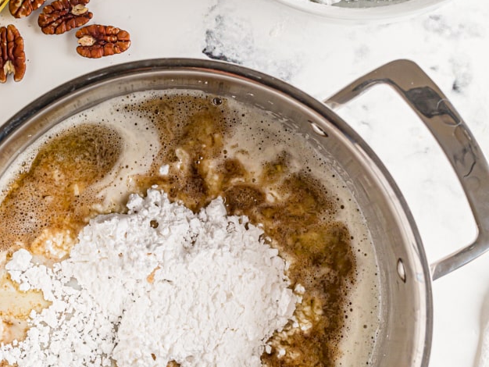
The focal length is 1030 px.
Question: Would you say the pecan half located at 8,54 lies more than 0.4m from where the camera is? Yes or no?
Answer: Yes.

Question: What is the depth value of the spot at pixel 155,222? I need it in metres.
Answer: 0.544m.

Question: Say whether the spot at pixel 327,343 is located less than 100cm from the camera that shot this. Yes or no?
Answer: Yes.

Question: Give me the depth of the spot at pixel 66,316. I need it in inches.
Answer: 21.4in.

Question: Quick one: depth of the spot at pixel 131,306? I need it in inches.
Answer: 21.1in.

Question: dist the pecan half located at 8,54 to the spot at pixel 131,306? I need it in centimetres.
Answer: 14.6cm.

